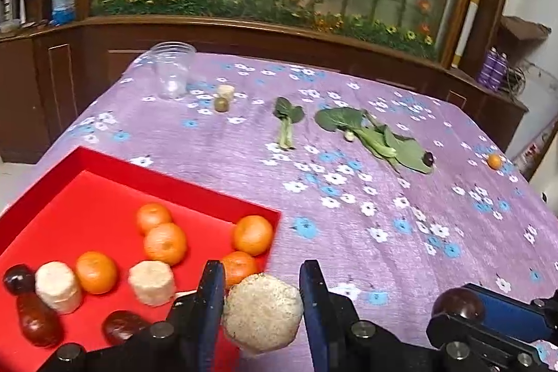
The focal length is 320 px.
**A vertical line sweeps across the photo from right to left. Which does it reach last, the dark fruit at (40, 324) or the stray orange at (165, 243)?**
The dark fruit

**Suppose the stray orange at (165, 243) and the dark fruit at (40, 324) were shifted, keeping their distances from the camera, so it looked straight through both. Which would be at the back, the stray orange at (165, 243) or the dark fruit at (40, 324)?**
The stray orange

**If you rotated this photo by 180 degrees, would the dark fruit at (40, 324) be the lower of the two, compared with the stray orange at (165, 243)?**
No

**Which direction, right or left, must x grow across the image so that the stray orange at (165, 243) gets a smaller x than the dark fruit at (40, 324)?**
Left

**Suppose the gripper picks items starting from the bottom of the frame and working up. Which of the dark fruit at (40, 324) or the stray orange at (165, 243) does it pick first?**
The dark fruit

